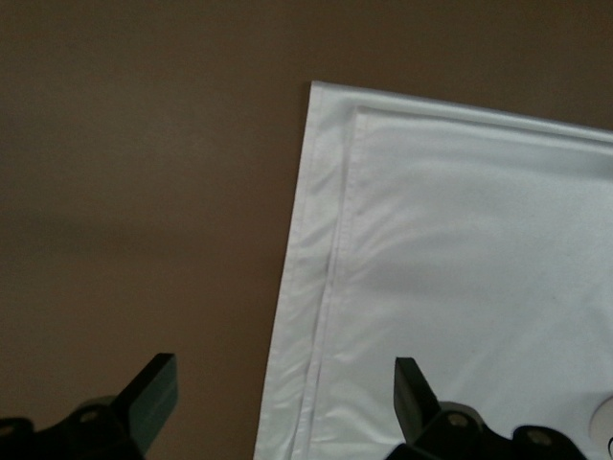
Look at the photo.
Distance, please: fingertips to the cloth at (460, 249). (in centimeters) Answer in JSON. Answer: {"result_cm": 26.6}
